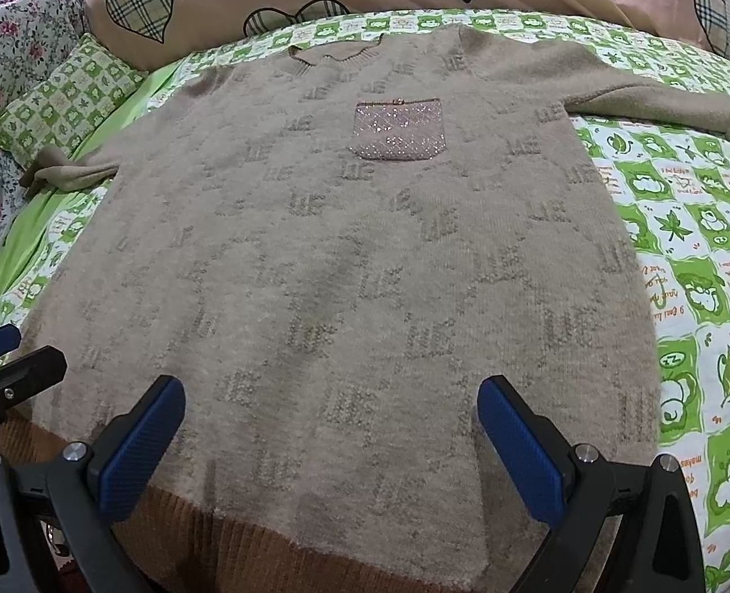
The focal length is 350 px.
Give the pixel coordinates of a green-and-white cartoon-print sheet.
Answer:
(701,255)

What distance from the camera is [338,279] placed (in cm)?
17.2

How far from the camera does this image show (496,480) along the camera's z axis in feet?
0.35

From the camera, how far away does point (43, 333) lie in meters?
0.19

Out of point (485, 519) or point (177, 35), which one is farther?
point (177, 35)

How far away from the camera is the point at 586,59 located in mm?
248

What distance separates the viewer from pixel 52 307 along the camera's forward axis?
7.88 inches

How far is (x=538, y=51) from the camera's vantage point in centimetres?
27.1

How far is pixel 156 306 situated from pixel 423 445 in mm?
167

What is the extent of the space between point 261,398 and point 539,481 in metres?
0.11

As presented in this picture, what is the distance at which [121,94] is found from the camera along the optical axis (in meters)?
0.52

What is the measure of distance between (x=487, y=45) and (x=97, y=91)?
731mm

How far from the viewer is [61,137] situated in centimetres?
44.8

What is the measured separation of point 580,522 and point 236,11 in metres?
0.79

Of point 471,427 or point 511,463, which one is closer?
point 511,463

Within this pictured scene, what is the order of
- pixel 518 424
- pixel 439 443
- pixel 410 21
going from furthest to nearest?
1. pixel 410 21
2. pixel 439 443
3. pixel 518 424

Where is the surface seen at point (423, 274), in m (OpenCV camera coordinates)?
(0.028, -0.010, 0.166)

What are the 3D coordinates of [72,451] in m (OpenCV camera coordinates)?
(-0.069, 0.039, 0.056)
